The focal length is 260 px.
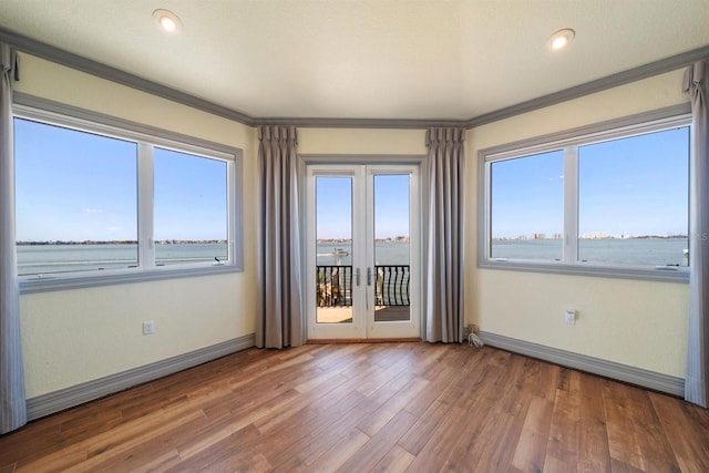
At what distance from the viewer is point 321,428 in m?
1.74

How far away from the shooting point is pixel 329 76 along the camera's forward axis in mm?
2250

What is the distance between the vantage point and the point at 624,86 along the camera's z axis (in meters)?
2.26

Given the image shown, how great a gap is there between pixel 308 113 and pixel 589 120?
9.08 feet

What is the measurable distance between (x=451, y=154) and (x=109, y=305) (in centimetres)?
367

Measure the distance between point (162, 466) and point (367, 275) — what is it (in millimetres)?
2283

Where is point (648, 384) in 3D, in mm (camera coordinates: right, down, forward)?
(2446, 1234, 2168)

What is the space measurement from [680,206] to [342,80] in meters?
3.05

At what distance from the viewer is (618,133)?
7.64 ft

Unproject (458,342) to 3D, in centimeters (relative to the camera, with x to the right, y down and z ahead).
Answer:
(123, 126, 310)

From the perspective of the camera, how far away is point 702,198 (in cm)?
195

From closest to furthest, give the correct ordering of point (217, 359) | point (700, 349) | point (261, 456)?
point (261, 456)
point (700, 349)
point (217, 359)

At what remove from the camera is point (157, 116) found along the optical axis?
2.41m

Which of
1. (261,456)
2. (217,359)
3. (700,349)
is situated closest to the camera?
(261,456)

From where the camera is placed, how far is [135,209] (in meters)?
2.35

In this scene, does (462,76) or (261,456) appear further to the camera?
(462,76)

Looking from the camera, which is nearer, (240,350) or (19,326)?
(19,326)

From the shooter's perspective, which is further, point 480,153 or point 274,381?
point 480,153

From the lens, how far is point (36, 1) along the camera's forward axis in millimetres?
1546

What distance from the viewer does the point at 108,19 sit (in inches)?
65.7

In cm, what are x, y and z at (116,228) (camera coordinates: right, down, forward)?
(-207, -7, 227)

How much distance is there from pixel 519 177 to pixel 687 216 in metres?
1.30

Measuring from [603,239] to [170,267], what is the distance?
13.5 ft
